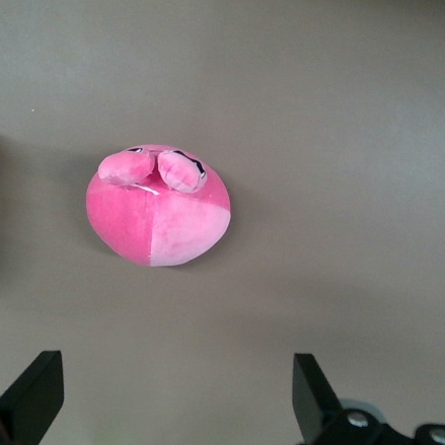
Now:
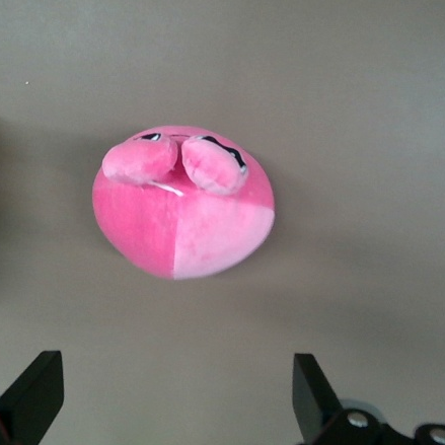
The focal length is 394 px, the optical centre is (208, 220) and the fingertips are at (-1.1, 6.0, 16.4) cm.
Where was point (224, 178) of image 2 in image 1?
[188, 179]
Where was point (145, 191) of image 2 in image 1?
[129, 191]
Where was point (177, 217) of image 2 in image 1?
[153, 211]
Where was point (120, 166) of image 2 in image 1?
[112, 169]
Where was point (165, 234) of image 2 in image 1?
[144, 225]
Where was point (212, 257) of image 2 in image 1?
[181, 246]
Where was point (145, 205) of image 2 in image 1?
[129, 202]
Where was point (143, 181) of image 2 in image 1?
[128, 183]
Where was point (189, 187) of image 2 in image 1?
[163, 188]
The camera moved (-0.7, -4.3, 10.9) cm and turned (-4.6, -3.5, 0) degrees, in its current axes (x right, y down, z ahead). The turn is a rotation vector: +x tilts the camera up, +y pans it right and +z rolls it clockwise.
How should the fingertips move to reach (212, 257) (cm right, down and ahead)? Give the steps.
Match in image 1: (181, 246)
Lens distortion: small
Without the rotation = (181, 246) rotated by (4.6, 3.5, 0) degrees = (205, 214)
Disparity in y = 214 - 257 = -43 px
Pixels from centre = 214 - 220 = -6 px
Depth = (focal length * move down - pixels from centre * move ahead) / disparity = (394 * (-4.3) - (-6) * 10.9) / (-43) = (-1694.2 - (-65.4)) / (-43) = -1628.8 / (-43) = 37.9 cm
Right of the camera = (x - centre x) * depth / focal length = (212 - 208) * 37.9 / 394 = 0.4 cm
Down from the camera = (y - centre y) * depth / focal length = (257 - 220) * 37.9 / 394 = 3.6 cm
From the fingertips = (right, down, depth) - fingertips = (0.4, 3.6, 37.9) - (-1.1, 6.0, 16.4) = (1.5, -2.4, 21.5) cm
Between the fingers? no
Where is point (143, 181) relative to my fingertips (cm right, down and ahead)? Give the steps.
Match in image 1: (128, 183)
Lens distortion: small
Without the rotation = (128, 183) rotated by (4.6, 3.5, 0) degrees = (152, 151)
Disparity in y = 151 - 181 = -30 px
Pixels from centre = 151 - 220 = -69 px
Depth = (focal length * move down - pixels from centre * move ahead) / disparity = (394 * (-4.3) - (-69) * 10.9) / (-30) = (-1694.2 - (-752.1)) / (-30) = -942.1 / (-30) = 31.4 cm
Right of the camera = (x - centre x) * depth / focal length = (143 - 208) * 31.4 / 394 = -5.2 cm
Down from the camera = (y - centre y) * depth / focal length = (181 - 220) * 31.4 / 394 = -3.1 cm
From the fingertips = (right, down, depth) - fingertips = (-5.2, -3.1, 31.4) - (-1.1, 6.0, 16.4) = (-4.1, -9.1, 15.0) cm
Between the fingers? no
